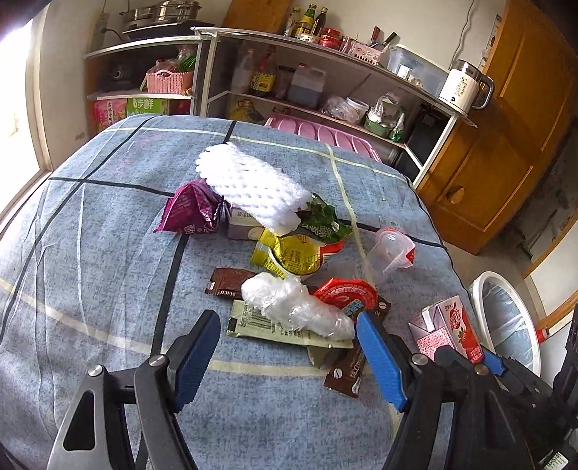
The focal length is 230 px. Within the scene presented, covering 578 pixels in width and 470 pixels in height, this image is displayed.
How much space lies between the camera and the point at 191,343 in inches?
3.06

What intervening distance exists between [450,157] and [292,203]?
120.7 centimetres

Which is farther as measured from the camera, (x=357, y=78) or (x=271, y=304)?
(x=357, y=78)

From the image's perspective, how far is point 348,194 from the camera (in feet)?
0.99

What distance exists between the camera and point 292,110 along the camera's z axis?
43.08 inches

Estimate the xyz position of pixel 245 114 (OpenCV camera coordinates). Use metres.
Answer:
(-0.232, -0.655, 1.119)

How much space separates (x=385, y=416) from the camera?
0.391 ft

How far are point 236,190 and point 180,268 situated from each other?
0.242 feet

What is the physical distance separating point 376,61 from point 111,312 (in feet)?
4.31

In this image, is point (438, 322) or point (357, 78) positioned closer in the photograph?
point (438, 322)

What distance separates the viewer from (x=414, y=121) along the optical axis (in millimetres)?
1082

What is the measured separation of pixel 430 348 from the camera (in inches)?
5.82

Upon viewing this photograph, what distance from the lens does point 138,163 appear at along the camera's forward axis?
0.790 ft

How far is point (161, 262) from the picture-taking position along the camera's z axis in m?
0.16

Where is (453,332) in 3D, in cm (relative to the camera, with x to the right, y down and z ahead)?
(13.7, 7.8, 14.4)

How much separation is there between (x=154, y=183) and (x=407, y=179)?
42.1 cm

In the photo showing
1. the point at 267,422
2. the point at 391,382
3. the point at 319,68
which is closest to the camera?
the point at 391,382

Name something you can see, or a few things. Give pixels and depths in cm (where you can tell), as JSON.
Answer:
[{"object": "clear crumpled plastic bag", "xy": [293, 306]}, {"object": "purple wrapper", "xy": [193, 211], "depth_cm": 17.8}, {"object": "white foam net", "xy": [251, 185]}, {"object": "yellow wrapper", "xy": [289, 253], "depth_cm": 15.2}, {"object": "plastic cup", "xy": [391, 251], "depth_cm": 20.1}, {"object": "red lid", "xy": [348, 295], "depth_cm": 14.9}]
